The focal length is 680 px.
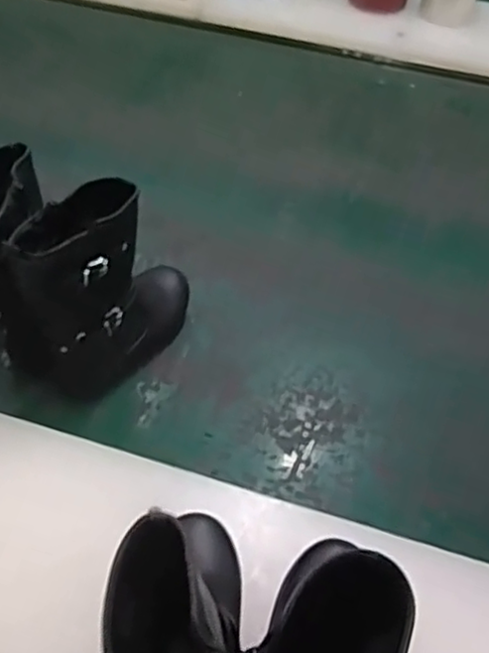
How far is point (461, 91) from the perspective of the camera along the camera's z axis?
3.543ft

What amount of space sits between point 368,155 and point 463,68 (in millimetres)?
321

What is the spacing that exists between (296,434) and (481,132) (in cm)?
62.2

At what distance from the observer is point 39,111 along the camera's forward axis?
94.9cm

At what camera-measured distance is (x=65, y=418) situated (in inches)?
23.86

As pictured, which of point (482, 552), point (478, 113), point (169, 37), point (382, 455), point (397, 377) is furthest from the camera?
point (169, 37)

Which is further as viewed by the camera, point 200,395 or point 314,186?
point 314,186

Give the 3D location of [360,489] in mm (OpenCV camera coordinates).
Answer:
(96, 135, 570)

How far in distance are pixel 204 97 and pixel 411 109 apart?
313 millimetres

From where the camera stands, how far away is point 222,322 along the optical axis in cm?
70.0

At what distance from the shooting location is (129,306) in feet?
1.99

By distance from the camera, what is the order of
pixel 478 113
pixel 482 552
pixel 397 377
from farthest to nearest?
pixel 478 113 > pixel 397 377 > pixel 482 552

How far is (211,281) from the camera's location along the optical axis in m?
0.75

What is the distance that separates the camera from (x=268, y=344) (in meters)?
0.68

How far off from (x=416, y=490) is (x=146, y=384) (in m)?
0.26

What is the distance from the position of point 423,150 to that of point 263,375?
494 mm

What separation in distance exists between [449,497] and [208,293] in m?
0.32

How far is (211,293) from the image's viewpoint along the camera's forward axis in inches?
28.72

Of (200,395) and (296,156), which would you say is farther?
(296,156)

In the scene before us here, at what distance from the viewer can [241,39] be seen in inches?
44.42

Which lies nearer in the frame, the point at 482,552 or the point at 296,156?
the point at 482,552

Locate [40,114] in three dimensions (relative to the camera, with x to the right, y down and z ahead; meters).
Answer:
(-0.285, -0.295, 0.940)

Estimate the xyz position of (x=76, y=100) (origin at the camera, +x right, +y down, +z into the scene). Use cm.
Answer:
(-24.6, -33.1, 99.2)
